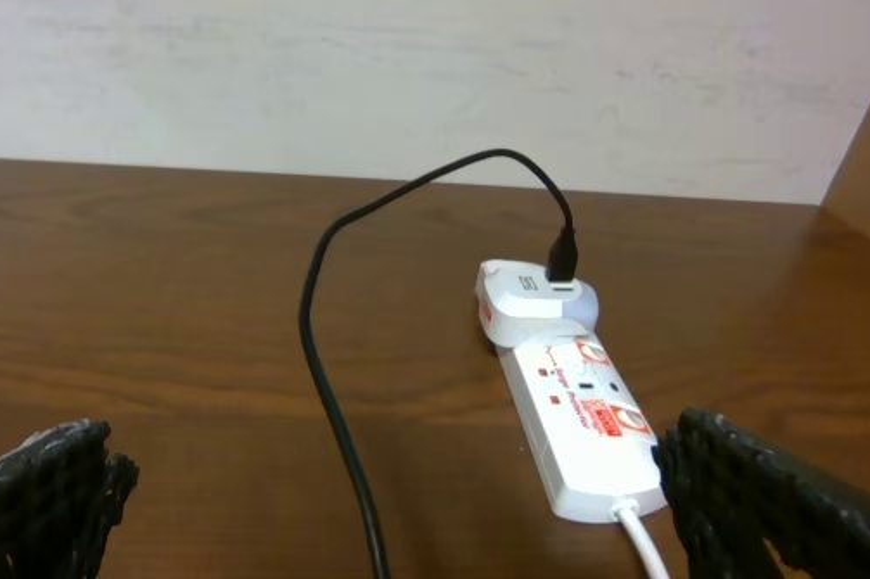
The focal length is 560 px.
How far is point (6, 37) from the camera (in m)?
0.535
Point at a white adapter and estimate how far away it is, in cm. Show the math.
Pixel: (587, 426)
Edge pixels: (523, 264), (621, 519)
Apparent size = √((621 − 523)² + (519 − 264)²) = 273 px
Real size ≈ 15.5 cm
Distance = focal length × real size ÷ apparent size = 560 × 15.5 ÷ 273 = 31.8 cm
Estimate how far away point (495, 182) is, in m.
0.626
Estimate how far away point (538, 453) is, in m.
0.297
